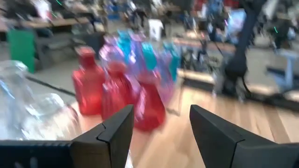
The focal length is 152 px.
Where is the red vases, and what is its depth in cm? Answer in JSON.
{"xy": [117, 98], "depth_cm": 26.5}
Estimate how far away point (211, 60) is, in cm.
294.1
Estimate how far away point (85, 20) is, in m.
3.518
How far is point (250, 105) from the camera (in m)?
0.613
